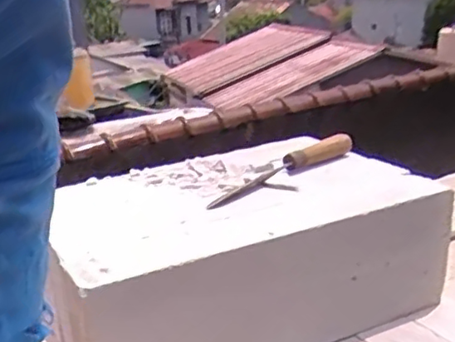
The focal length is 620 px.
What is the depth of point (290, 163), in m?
1.011
